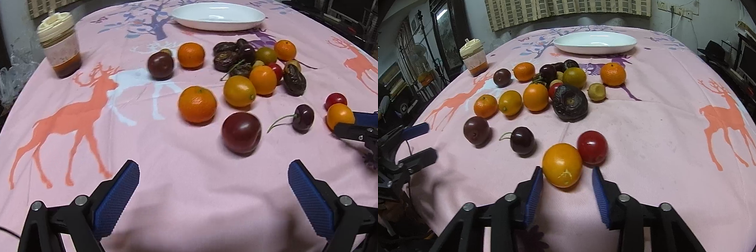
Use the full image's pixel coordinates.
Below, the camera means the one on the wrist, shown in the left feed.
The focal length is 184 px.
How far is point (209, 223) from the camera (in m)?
0.116
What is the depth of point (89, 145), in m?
0.170
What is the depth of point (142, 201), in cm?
13.2
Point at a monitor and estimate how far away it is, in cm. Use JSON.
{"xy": [353, 2], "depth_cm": 98.5}
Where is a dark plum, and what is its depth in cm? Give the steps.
Position in the image: (241, 133)
Edges: (235, 154), (246, 112)
Size in the image = √((246 − 235)² + (154 − 112)²) = 43 px
Real size ≈ 4.0 cm
Depth = focal length × real size / size in the image = 184 × 4.0 / 43 = 17.1 cm
